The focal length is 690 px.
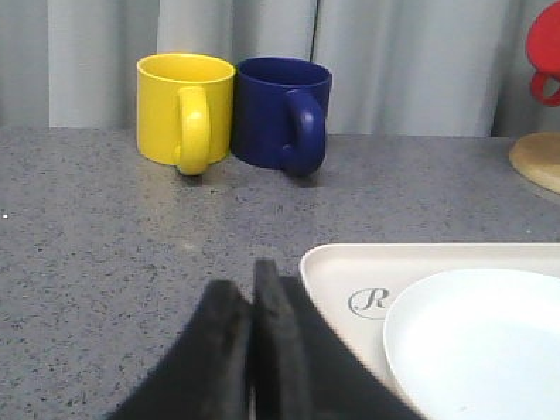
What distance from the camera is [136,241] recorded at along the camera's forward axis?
0.498 meters

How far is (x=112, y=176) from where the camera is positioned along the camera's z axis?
587 millimetres

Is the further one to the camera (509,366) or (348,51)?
(348,51)

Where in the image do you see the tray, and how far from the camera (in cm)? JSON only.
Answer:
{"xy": [341, 269], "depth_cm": 48.7}

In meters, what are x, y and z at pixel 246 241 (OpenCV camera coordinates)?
(-0.025, 0.023, 0.513)

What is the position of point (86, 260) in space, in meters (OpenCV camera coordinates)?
(-0.131, 0.035, 0.470)

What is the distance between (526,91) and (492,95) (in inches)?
1.69

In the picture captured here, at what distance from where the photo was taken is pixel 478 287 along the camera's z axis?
46.0 cm

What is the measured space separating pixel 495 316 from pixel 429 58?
1.074 ft

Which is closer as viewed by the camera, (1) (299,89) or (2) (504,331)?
(2) (504,331)

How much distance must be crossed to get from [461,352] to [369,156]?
0.956 feet

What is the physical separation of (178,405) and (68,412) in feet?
0.974

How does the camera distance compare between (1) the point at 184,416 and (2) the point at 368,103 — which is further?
(2) the point at 368,103

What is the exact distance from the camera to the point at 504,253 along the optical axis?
1.686ft

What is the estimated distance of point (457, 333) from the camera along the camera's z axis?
0.435 m

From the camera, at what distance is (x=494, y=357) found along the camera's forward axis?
41.7 cm

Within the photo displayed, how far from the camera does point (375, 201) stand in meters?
0.590

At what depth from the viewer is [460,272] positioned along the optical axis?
18.13 inches
